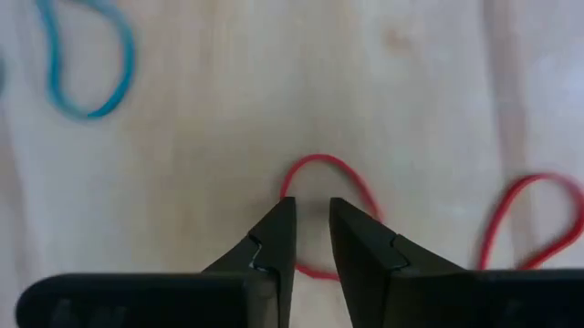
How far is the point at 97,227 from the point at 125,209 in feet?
0.043

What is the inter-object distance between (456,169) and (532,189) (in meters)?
0.031

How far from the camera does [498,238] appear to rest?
11.3cm

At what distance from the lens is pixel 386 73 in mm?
110

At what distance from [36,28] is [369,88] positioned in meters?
0.124

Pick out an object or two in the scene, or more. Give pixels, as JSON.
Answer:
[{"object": "red band", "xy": [318, 163]}]

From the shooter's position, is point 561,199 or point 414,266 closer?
point 414,266

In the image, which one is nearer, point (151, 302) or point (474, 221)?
point (151, 302)

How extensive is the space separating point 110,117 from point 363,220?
0.097 m

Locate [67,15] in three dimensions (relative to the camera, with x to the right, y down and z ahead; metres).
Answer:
(-0.082, -0.054, 0.108)

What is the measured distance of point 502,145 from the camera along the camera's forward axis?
0.366ft

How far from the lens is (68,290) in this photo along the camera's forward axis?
0.033 metres

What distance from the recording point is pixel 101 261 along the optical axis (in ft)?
0.370

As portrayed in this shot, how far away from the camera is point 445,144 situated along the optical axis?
0.366ft

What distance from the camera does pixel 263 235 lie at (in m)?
0.073

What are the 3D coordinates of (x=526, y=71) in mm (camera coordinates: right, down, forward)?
(89, -34, 110)

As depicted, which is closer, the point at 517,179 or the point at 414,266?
the point at 414,266

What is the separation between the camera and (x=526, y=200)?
11.3 centimetres
